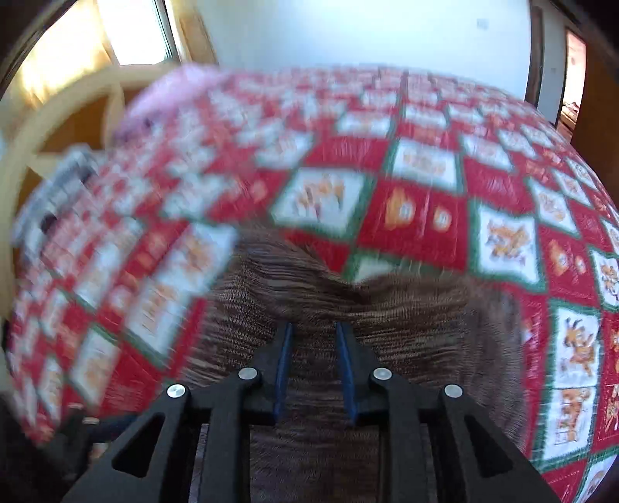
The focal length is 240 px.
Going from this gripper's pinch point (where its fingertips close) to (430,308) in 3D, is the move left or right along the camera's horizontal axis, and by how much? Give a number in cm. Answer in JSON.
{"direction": "right", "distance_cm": 8.2}

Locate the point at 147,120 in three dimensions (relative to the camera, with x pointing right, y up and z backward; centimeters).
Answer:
(-70.3, 62.4, -69.4)

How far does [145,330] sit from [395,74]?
3.067ft

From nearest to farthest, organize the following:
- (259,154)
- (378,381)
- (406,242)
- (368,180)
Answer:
1. (378,381)
2. (406,242)
3. (368,180)
4. (259,154)

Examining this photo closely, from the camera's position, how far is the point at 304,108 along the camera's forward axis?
398 millimetres

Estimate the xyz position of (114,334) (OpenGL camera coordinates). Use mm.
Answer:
(-199, -69, -172)

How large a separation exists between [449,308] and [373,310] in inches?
2.25

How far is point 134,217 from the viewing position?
0.929ft

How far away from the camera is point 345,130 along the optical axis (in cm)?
29.4

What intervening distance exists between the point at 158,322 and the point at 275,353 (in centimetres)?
13.8

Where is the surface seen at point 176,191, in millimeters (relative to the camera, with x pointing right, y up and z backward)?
(-199, 109, -296)

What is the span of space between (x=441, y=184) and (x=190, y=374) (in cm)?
28.1

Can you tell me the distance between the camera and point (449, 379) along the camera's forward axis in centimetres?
12.5

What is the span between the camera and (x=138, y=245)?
0.243 meters

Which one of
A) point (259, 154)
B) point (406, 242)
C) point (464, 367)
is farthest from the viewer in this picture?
point (259, 154)

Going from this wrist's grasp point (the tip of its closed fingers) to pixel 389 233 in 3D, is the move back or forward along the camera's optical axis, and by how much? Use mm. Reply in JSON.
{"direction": "forward", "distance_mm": 55}

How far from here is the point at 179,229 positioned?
24.1cm

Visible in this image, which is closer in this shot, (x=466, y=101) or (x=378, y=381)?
(x=378, y=381)

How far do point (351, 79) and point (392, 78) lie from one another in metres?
0.129

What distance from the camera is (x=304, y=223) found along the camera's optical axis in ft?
0.663

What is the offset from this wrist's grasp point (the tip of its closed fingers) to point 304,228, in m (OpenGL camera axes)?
(-0.007, 0.068, -0.069)

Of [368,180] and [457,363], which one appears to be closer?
[457,363]

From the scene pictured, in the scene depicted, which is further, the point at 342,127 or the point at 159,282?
the point at 342,127

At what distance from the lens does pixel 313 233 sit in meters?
0.194

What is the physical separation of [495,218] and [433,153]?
0.377ft

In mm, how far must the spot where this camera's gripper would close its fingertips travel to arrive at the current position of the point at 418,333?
72

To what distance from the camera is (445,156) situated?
23.7 centimetres
